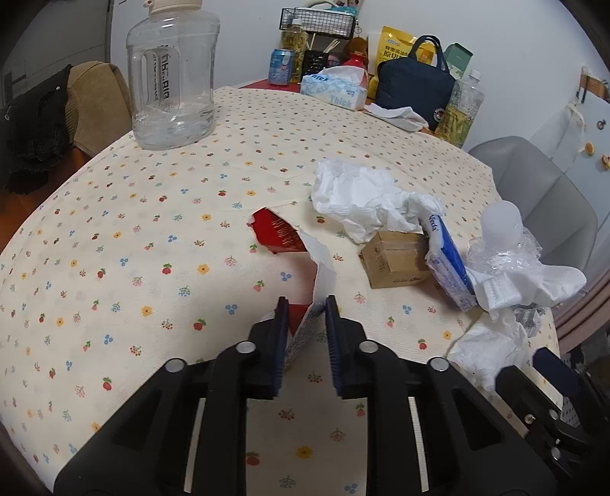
Prompt: Tell me which of the spot at x=158, y=216 and the spot at x=211, y=319 sits nearer to the lens.
Response: spot at x=211, y=319

Prompt: Tell me which of the spot at x=230, y=107 and the spot at x=319, y=302 sits nearer to the lens.
Response: spot at x=319, y=302

Prompt: Tell me which of the spot at x=442, y=243 and the spot at x=219, y=262 sits nearer to the lens.
Response: spot at x=442, y=243

Prompt: What's the distance to the spot at x=453, y=283 from the camera position in centimeters? Number only.
Response: 13.2

Prompt: Could you tell me how far apart the spot at x=442, y=243 and the spot at x=211, y=319 really are in centimeters? Number only.
Response: 14.4

